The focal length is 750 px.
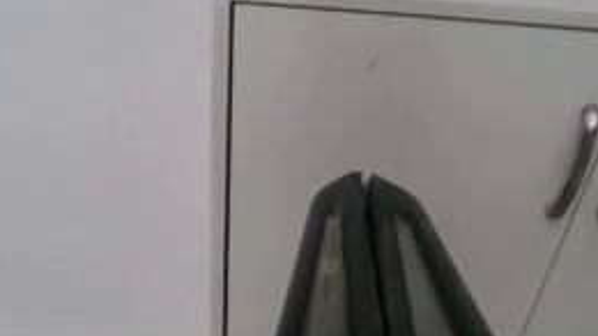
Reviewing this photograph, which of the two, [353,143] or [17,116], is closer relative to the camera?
[353,143]

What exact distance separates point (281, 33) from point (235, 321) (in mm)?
281

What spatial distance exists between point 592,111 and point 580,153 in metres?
0.033

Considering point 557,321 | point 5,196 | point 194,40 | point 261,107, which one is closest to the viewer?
point 261,107

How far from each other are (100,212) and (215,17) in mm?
583

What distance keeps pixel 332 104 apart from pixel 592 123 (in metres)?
0.187

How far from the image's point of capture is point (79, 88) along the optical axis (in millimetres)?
878

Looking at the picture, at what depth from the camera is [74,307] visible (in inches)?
43.11

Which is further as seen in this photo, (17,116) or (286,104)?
(17,116)

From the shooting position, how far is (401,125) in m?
0.540

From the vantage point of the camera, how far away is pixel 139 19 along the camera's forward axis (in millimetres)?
830

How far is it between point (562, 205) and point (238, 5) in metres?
0.292

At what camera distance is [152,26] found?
83.4 cm

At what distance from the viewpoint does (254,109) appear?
1.721 feet

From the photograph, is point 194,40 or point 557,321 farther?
point 194,40

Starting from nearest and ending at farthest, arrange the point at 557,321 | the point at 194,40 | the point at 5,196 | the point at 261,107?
the point at 261,107 → the point at 557,321 → the point at 194,40 → the point at 5,196

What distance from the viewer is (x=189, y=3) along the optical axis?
81.5cm

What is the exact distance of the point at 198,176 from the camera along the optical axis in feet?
3.002

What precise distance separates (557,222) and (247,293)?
0.264 m

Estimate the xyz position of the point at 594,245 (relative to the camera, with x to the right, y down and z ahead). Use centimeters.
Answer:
(24.5, 6.5, 62.1)

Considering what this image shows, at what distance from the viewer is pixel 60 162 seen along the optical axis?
93.7cm

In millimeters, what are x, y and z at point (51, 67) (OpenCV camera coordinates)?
(-281, -112, 862)

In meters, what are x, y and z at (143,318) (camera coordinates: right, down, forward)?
(-0.235, 0.227, 1.112)
